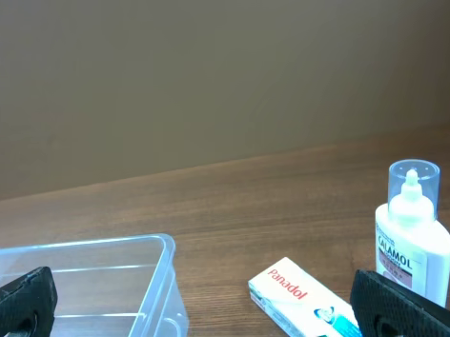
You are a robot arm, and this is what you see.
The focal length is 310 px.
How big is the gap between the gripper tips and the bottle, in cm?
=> approx. 18.4 centimeters
